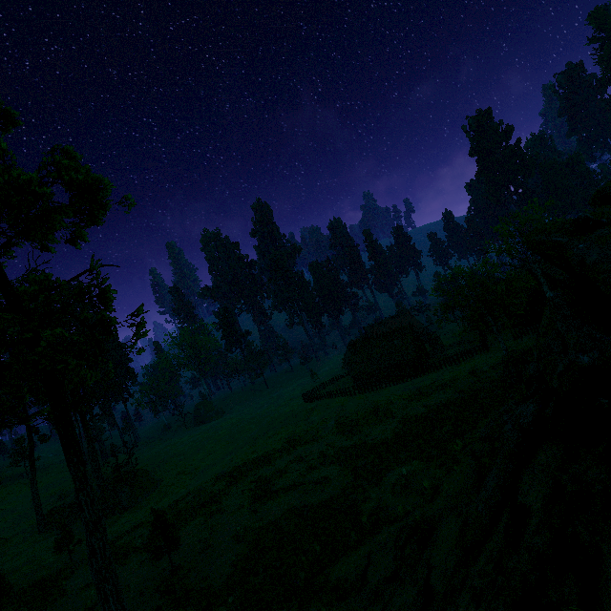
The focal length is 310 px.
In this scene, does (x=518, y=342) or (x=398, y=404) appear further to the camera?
(x=518, y=342)

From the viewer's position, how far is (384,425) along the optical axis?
99.8ft

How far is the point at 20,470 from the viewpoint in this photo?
67.9m

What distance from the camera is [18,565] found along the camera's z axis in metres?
28.9

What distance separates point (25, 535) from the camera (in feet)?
125

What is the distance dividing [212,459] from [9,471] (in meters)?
60.8

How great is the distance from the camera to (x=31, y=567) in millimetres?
28094

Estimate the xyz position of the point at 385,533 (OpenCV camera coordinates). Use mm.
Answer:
(2754, 7867, 10555)

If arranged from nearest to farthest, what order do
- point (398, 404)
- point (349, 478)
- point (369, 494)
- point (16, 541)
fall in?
point (369, 494), point (349, 478), point (398, 404), point (16, 541)

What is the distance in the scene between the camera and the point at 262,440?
40.5 m

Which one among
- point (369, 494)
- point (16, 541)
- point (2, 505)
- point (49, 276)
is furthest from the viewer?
point (2, 505)

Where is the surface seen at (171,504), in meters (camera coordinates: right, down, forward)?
(-13.66, 20.27, 31.11)

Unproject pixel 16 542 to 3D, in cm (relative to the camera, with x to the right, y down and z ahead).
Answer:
(-3480, 2859, 3681)

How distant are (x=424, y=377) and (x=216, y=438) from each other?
119ft

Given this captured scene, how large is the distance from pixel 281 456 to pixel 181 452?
1138 inches

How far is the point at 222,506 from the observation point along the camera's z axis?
83.6 feet

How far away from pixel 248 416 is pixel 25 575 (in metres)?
38.0

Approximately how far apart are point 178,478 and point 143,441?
42.9m

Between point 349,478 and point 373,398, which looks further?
point 373,398

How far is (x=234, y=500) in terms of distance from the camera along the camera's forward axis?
25.6 metres

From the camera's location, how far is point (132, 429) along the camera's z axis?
7450cm

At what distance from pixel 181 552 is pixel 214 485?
11.6 metres

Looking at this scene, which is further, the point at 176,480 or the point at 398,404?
the point at 176,480
